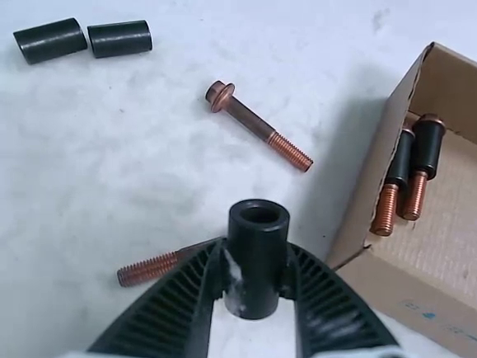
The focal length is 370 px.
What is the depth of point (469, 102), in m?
0.238
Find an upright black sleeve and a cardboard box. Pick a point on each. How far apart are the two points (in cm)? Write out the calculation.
Upright black sleeve: pixel (257, 268), depth ≈ 12.0 cm
Cardboard box: pixel (461, 247), depth ≈ 22.3 cm
Difference across the image ≈ 11.8 cm
Depth difference = 22.3 − 12.0 = 10.3 cm
Distance = √(difference across the image² + depth difference²) = √(11.8² + 10.3²) = 15.7 cm
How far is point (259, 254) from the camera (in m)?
0.117
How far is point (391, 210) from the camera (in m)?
0.210
